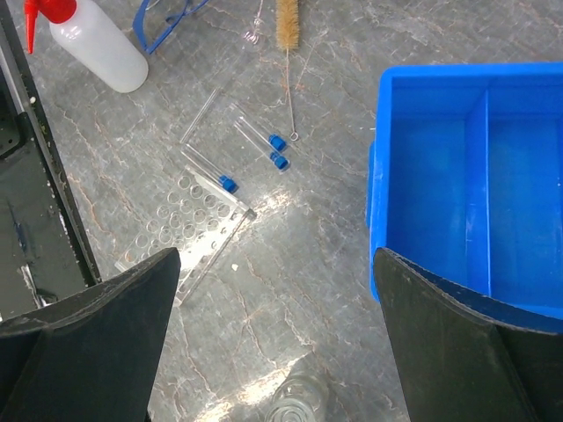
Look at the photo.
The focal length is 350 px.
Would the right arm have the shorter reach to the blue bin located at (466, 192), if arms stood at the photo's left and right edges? yes
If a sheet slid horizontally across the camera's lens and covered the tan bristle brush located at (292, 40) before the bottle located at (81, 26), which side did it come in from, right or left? right
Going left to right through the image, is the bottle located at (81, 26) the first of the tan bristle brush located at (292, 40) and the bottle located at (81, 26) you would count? yes
